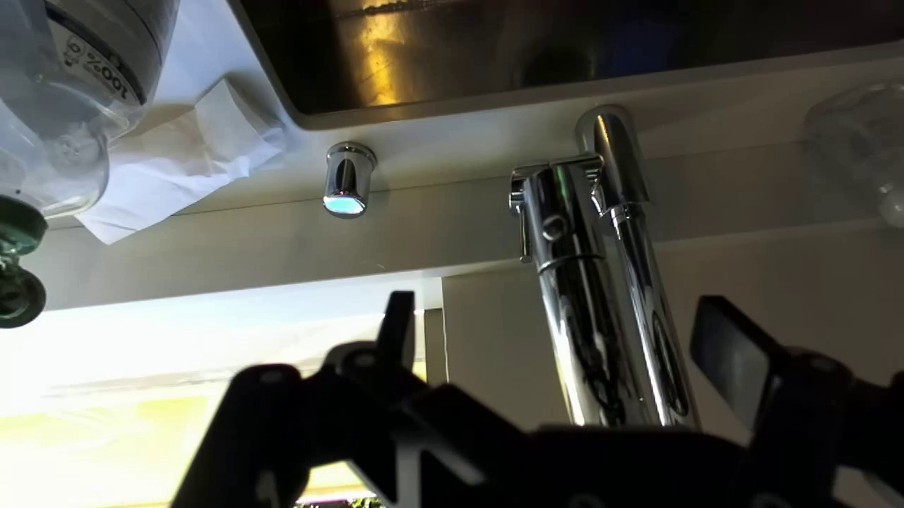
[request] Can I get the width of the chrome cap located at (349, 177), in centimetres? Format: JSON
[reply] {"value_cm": 4.0}
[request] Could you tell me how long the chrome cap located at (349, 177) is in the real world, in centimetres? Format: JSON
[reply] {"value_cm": 7.3}
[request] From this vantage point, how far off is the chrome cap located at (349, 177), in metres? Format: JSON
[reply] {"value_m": 0.478}
